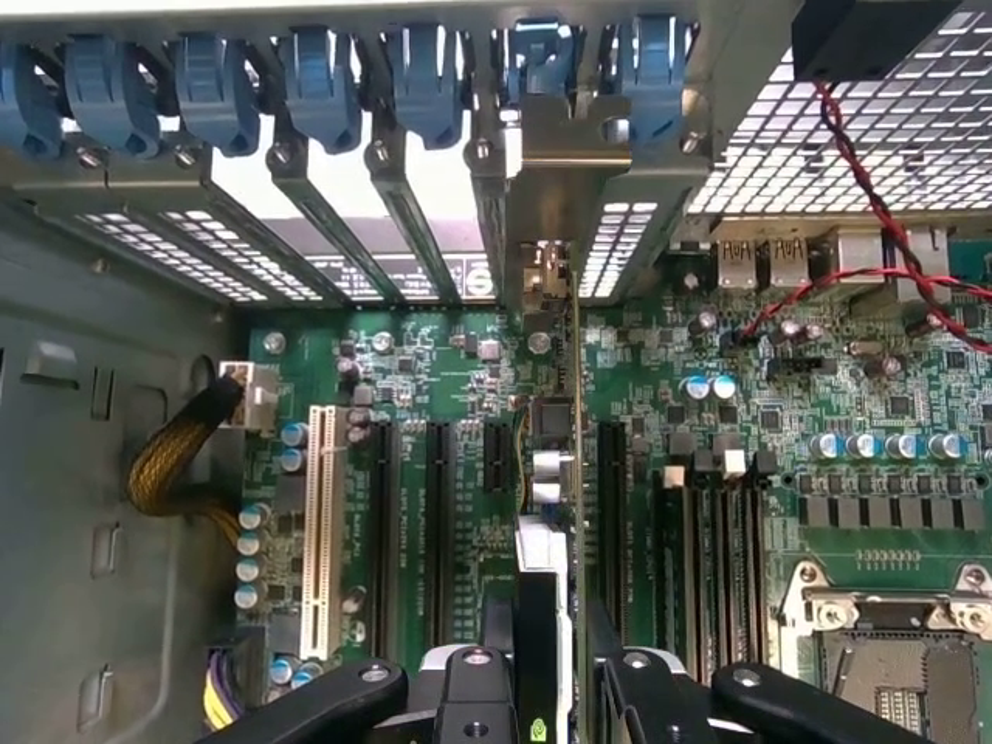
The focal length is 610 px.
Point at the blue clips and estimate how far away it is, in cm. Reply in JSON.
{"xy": [434, 78], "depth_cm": 10.6}
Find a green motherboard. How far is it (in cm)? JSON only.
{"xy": [868, 402], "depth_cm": 21.9}
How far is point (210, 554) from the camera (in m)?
0.218
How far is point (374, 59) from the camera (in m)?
0.112
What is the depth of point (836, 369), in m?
0.219
